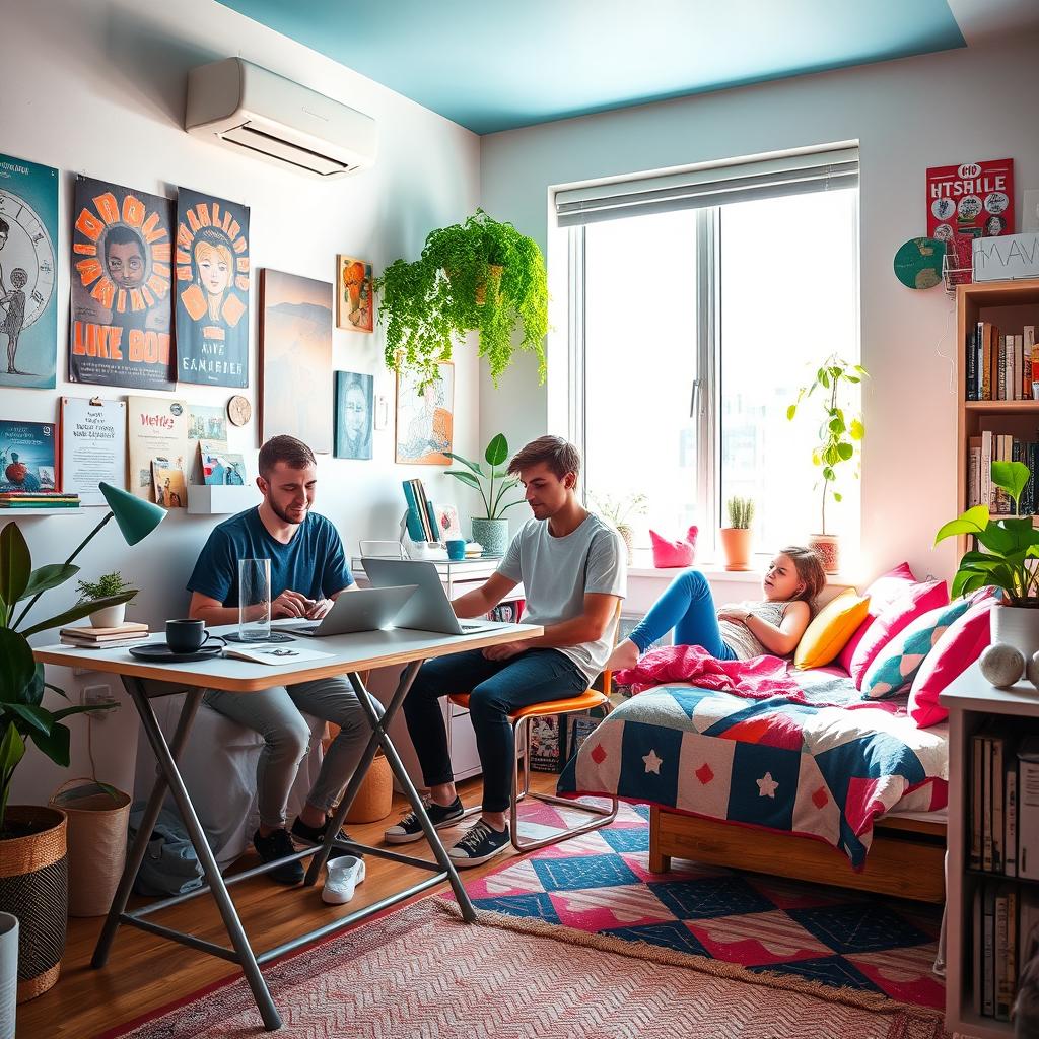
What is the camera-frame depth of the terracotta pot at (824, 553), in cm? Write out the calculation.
Opposite edges: (828, 534), (828, 574)
Actual size across the line of sight ≈ 15.0 cm
Apparent size = 574 − 534 = 40 px
Focal length ≈ 1080 px
Depth = focal length × actual size / apparent size = 1080 × 15.0 / 40 = 405.0 cm
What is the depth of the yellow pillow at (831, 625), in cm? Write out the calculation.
Opposite edges: (855, 590), (797, 668)
Actual size across the line of sight ≈ 32.5 cm
Apparent size = √((855 − 797)² + (668 − 590)²) = 97 px
Depth = focal length × actual size / apparent size = 1080 × 32.5 / 97 = 361.9 cm
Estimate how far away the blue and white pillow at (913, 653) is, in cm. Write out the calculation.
Opposite edges: (862, 698), (972, 595)
Actual size across the line of sight ≈ 42.5 cm
Apparent size = √((972 − 862)² + (698 − 595)²) = 151 px
Depth = focal length × actual size / apparent size = 1080 × 42.5 / 151 = 304.0 cm
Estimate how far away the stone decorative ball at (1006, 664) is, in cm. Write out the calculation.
Opposite edges: (979, 667), (1027, 667)
Actual size across the line of sight ≈ 9.2 cm
Apparent size = 1027 − 979 = 48 px
Depth = focal length × actual size / apparent size = 1080 × 9.2 / 48 = 207.0 cm
